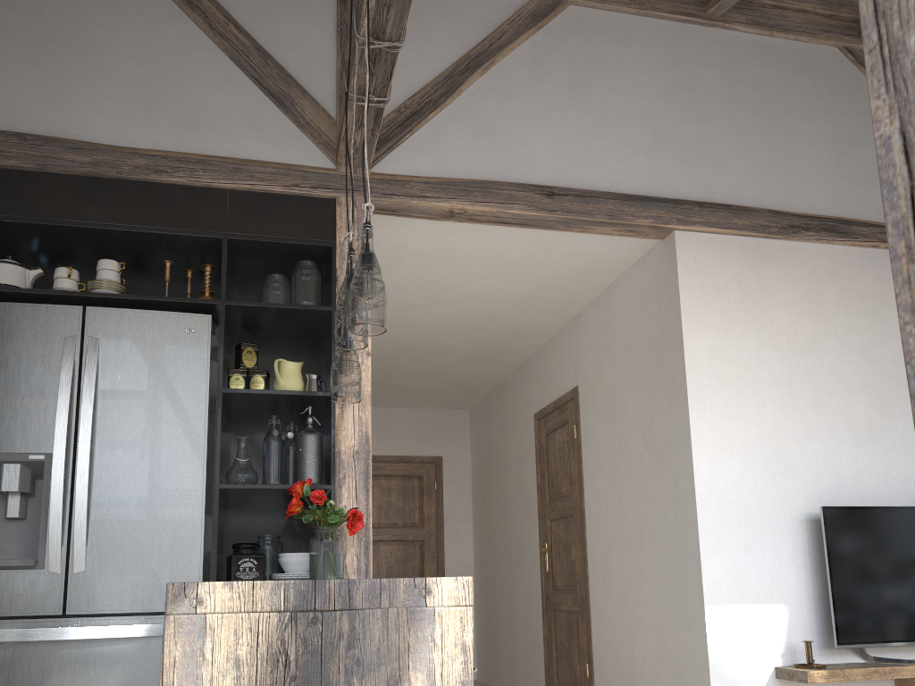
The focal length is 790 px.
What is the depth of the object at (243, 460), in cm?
329.3
